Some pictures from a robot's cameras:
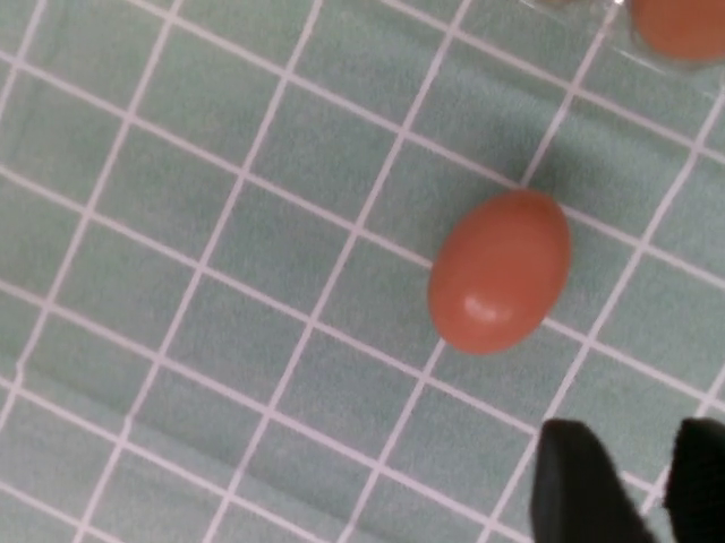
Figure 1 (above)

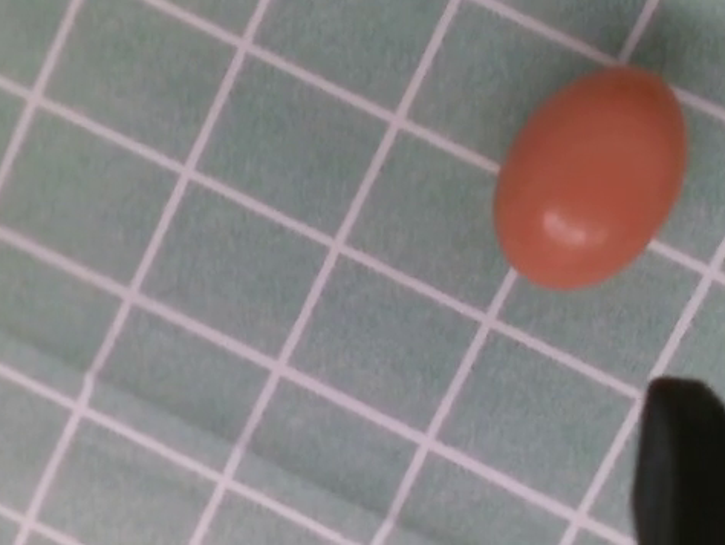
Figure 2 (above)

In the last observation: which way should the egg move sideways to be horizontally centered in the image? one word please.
Left.

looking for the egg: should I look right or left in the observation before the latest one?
Right.

